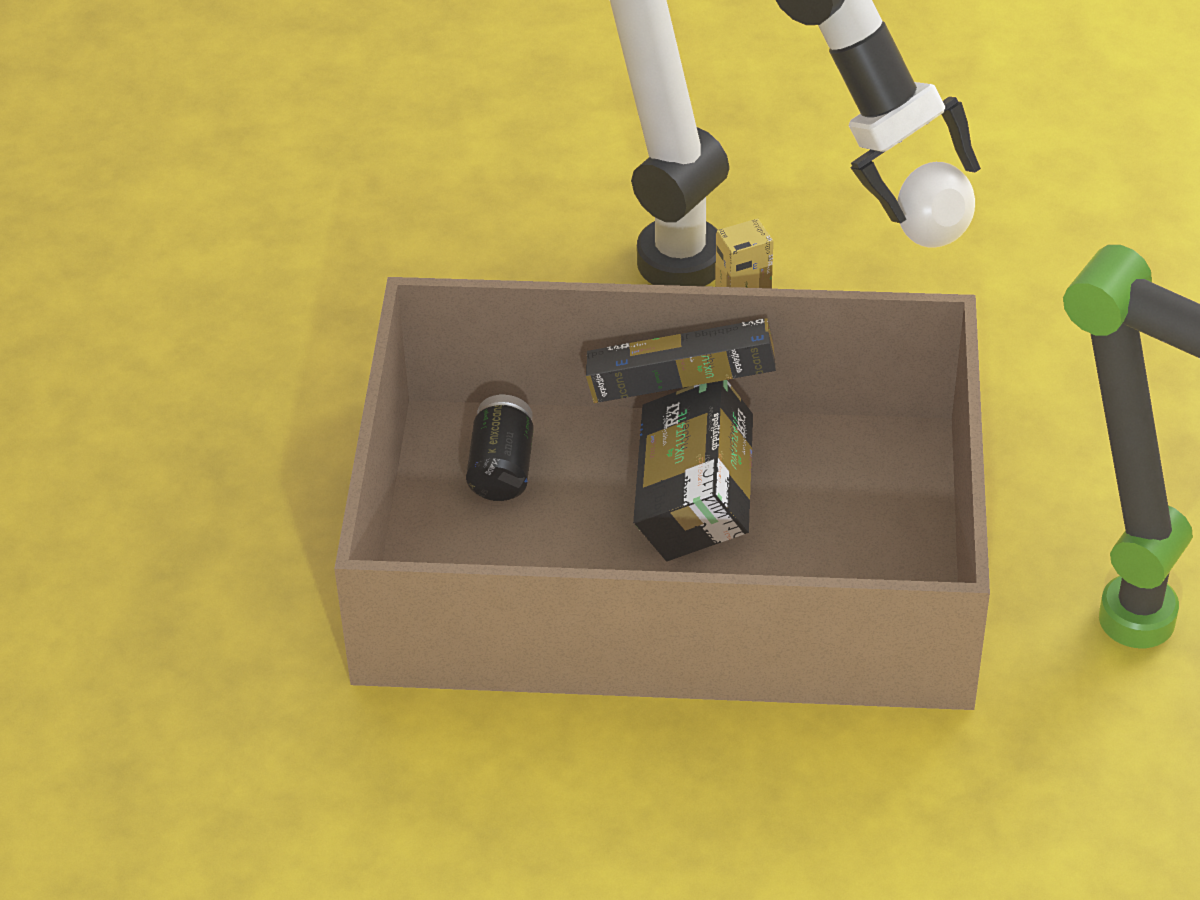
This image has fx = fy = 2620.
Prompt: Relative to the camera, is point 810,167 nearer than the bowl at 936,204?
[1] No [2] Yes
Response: 1

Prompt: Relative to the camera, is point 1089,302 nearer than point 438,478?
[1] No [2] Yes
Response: 2

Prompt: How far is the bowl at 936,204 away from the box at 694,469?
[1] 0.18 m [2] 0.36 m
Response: 2

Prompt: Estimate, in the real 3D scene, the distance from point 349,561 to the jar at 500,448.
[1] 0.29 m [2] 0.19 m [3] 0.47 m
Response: 1

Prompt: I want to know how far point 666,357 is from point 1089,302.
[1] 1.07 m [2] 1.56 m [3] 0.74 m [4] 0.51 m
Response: 4

